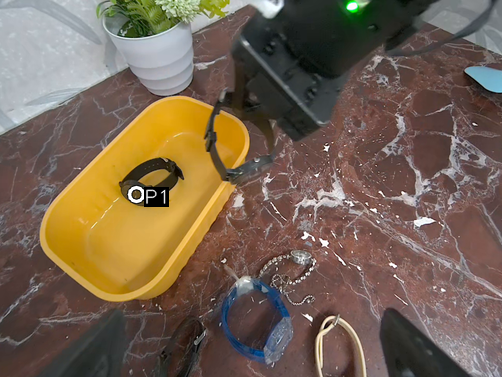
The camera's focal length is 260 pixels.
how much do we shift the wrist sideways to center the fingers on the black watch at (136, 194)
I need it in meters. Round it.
Approximately 0.15 metres left.

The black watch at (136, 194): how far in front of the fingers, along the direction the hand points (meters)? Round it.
That'd be 0.23 metres.

